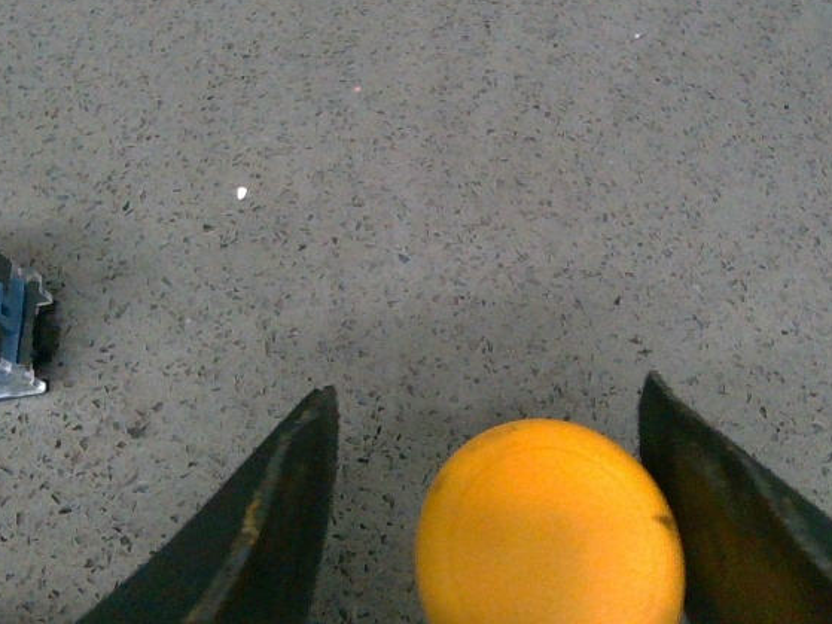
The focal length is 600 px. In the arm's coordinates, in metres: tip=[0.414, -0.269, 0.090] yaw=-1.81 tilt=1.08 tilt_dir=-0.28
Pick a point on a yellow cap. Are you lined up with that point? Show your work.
Yellow cap: at (549, 520)
Where the gripper would land if lowered vertically: (430, 484)
Gap right in the image ≈ 0.006 m
Gap up in the image ≈ -0.022 m
Image right, in the arm's axes = (cos(yaw), sin(yaw)) = (cos(-1.81), sin(-1.81)) = (-0.237, -0.972)
Image up, in the arm's axes = (-sin(yaw), cos(yaw)) = (0.972, -0.237)
Move = gap right × image right + gap up × image up = 0.006 × (-0.237, -0.972) + (-0.022) × (0.972, -0.237) = (-0.023, -0.001) m
New position = tip + move = (0.414, -0.269) + (-0.023, -0.001) = (0.391, -0.270) m
Distance to move = √((-0.023)² + (-0.001)²) = 0.023 m
Lined up (within 0.02 m)? 0.023 ≥ 0.02, so no
